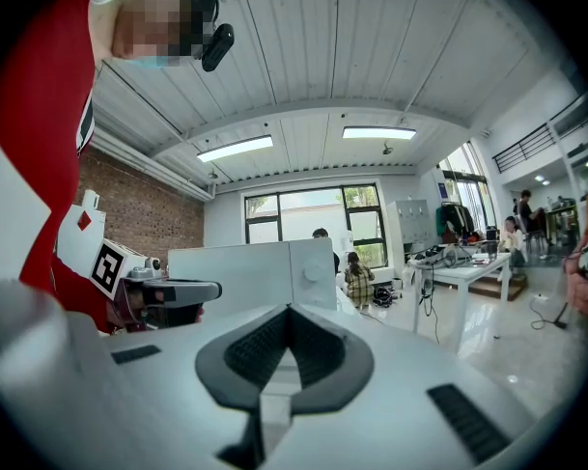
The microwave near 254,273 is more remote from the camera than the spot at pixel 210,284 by 14cm.
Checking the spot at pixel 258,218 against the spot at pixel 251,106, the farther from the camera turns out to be the spot at pixel 258,218.
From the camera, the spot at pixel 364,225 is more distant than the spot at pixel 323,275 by 310cm.
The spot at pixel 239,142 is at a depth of 171cm.
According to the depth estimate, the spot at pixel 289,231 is 354cm from the camera.
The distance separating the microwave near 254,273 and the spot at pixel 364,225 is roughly 359cm.
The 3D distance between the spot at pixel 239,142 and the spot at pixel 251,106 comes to 50cm.
